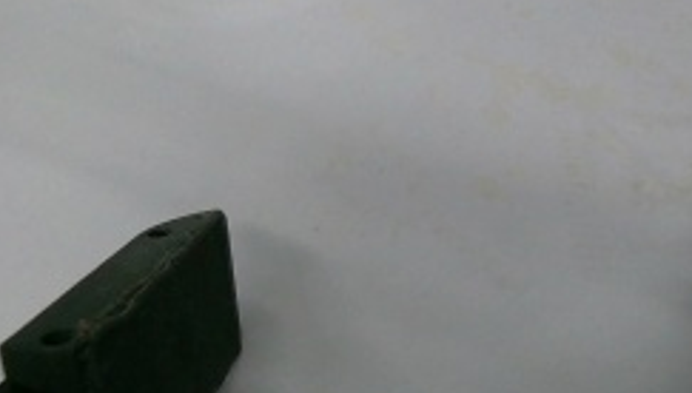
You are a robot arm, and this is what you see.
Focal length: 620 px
Query: Tell me how far into the scene the point at (106, 183) sits, measured from the camera.
Result: 12.1 centimeters
Query: How far is the point at (106, 183) to the point at (491, 1)?
Result: 8.5 centimeters
Query: Find the real distance, not the image one, between the point at (619, 95) and the point at (636, 66).
Result: 0.8 centimeters
Query: Looking at this photo, would you say the point at (158, 38) is nearer to the camera than the point at (619, 95)? Answer yes or no.
Result: no
Query: What is the depth value of the point at (636, 66)?
Result: 11.9 centimeters
Query: I want to know how far the point at (491, 1) is from the camera.
Result: 13.2 centimeters
